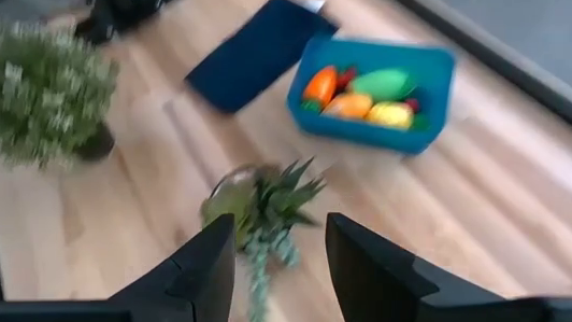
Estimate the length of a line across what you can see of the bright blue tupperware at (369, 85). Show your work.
Real size: about 13.5 cm
Opposite edges: (361, 142), (376, 42)
Size in the image = sqrt((376 - 361)^2 + (142 - 42)^2) = 101 px
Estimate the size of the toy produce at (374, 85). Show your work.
Real size: about 8.9 cm
Opposite edges: (348, 85), (415, 85)
Size in the image = 415 - 348 = 67 px
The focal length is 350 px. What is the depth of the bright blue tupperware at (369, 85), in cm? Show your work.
Depth = focal length * real size / size in the image = 350 * 13.5 / 101 = 46.8 cm
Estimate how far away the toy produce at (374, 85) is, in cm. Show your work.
Depth = focal length * real size / size in the image = 350 * 8.9 / 67 = 46.5 cm
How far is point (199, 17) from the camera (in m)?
0.652
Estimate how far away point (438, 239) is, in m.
0.395
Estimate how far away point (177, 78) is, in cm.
59.3
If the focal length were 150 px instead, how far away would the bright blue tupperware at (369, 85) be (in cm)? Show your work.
Depth = focal length * real size / size in the image = 150 * 13.5 / 101 = 20.0 cm
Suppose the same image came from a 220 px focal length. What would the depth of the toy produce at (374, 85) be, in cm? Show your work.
Depth = focal length * real size / size in the image = 220 * 8.9 / 67 = 29.2 cm
